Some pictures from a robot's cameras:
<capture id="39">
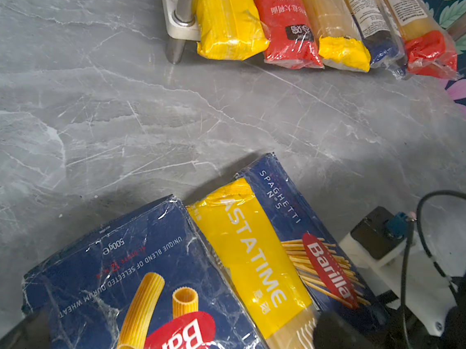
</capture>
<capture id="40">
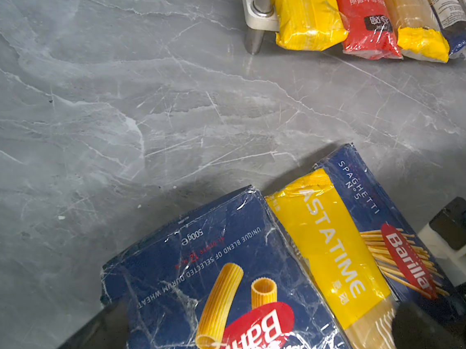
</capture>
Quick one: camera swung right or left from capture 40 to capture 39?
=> right
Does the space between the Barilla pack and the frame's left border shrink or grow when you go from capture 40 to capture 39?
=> shrink
